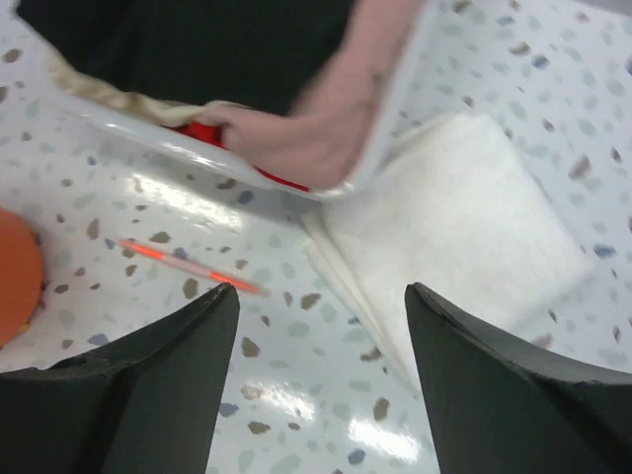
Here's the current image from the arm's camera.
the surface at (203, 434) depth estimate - 11 centimetres.
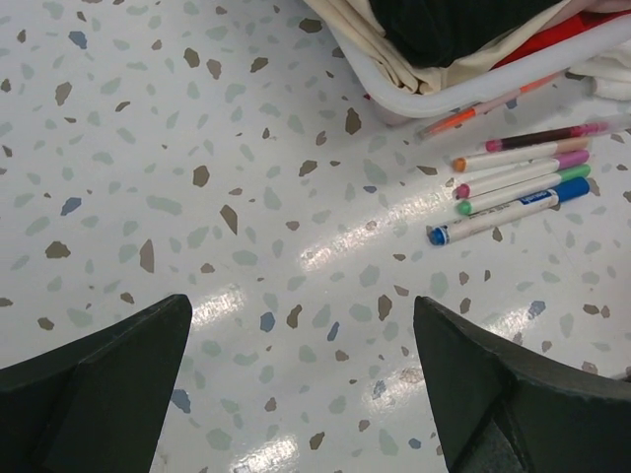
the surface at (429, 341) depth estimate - 13 centimetres.
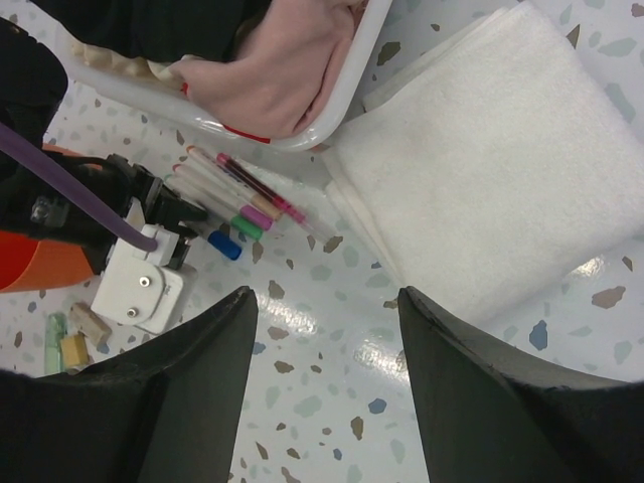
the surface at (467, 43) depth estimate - 27 centimetres.
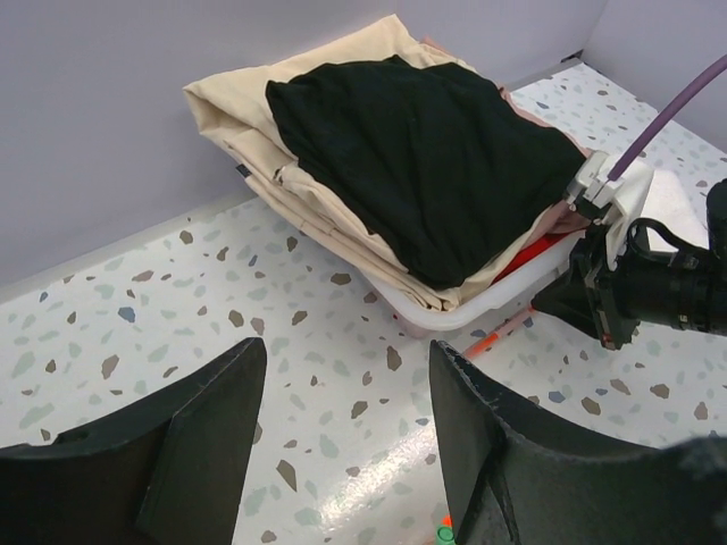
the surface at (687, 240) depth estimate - 49 centimetres.
